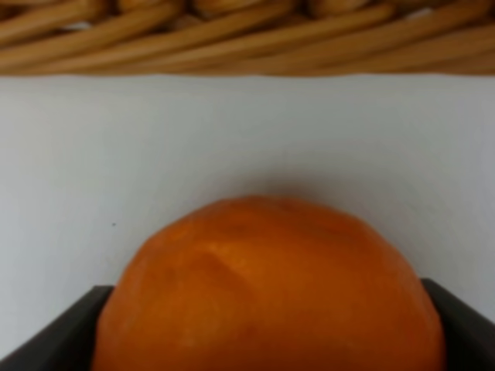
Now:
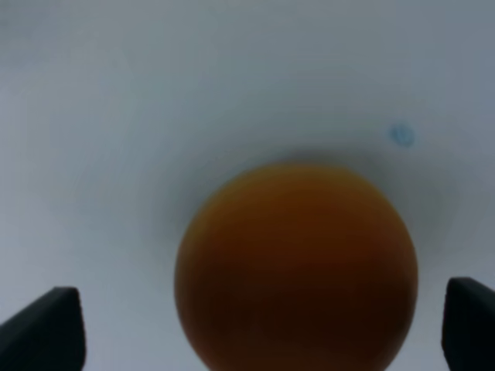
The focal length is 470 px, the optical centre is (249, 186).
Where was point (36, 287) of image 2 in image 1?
out of view
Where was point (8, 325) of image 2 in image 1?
on the gripper
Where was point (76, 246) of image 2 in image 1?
out of view
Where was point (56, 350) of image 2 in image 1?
on the gripper
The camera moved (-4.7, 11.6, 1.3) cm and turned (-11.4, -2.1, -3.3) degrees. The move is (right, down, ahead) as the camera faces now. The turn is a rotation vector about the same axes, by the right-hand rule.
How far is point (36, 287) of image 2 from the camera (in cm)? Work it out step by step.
Match in image 1: out of view, so can't triangulate
Depth ≈ 16.7 cm
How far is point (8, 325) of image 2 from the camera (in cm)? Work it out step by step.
Match in image 1: it moves with the camera, so can't triangulate
Depth ≈ 9.2 cm
